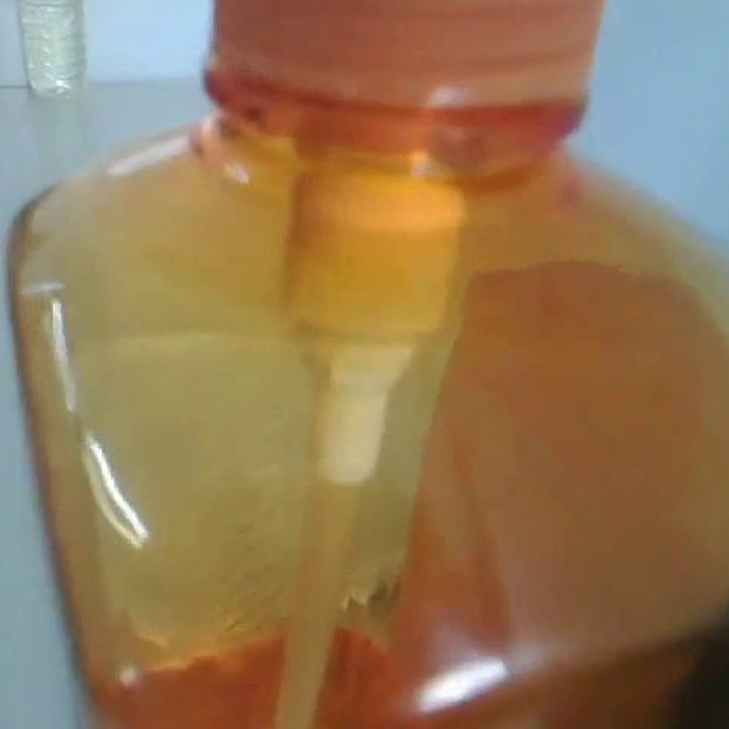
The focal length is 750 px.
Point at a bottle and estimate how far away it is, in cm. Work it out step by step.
Location: (52, 23)
Edges: (23, 49), (86, 45)
Span in pixels = √((86 - 23)² + (49 - 45)²) = 63 px
Actual span ≈ 6.2 cm
Depth = focal length · actual span / span in pixels = 750 · 6.2 / 63 = 73.8 cm
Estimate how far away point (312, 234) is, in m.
0.556
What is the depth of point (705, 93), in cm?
56.2
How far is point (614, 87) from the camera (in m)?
0.636
